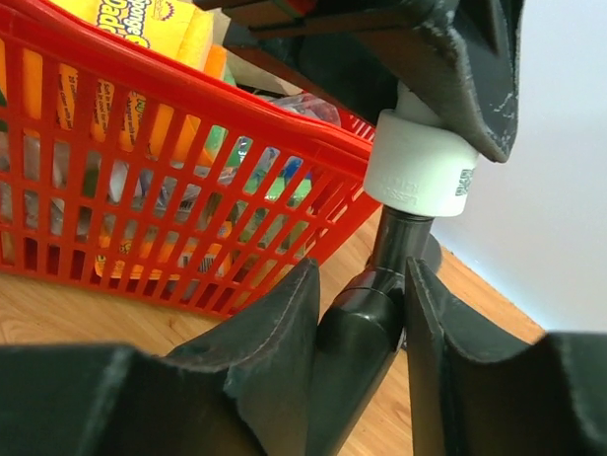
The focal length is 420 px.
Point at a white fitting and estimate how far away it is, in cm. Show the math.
Position in the image: (423, 159)
Edges: (374, 140), (473, 168)
Apparent size = √((473 - 374)² + (168 - 140)²) = 103 px
Real size ≈ 3.4 cm
Distance = focal length · real size / apparent size = 420 · 3.4 / 103 = 13.9 cm
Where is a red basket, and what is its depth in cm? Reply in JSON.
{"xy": [223, 267], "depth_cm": 33.9}
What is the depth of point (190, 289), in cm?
35.7
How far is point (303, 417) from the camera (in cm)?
11.4
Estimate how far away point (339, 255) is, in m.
0.56
